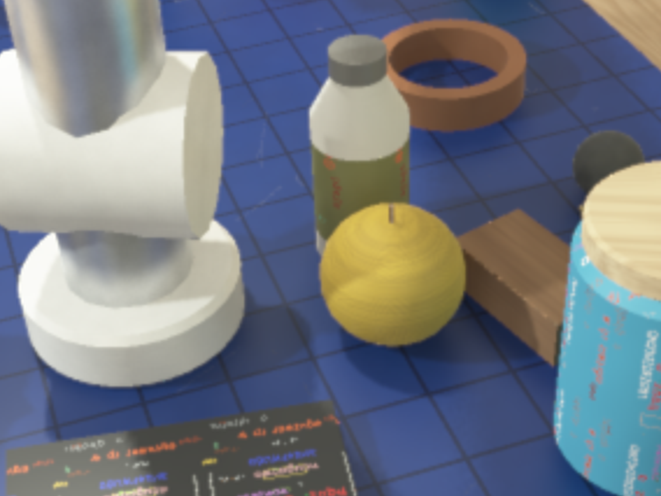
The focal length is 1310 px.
Is the ball at x=603, y=157 or the point at x=119, y=33 the nearer one?
Answer:
The point at x=119, y=33.
Is the point at x=150, y=369 or the point at x=659, y=241 the nearer one?
Answer:
The point at x=659, y=241.
The point at x=187, y=248 — depth? A rough figure will do.
Answer:
667 millimeters.
How far are the point at x=187, y=248 and the ball at x=603, y=157 from each other? A rough figure will do.
Answer:
242 millimeters.
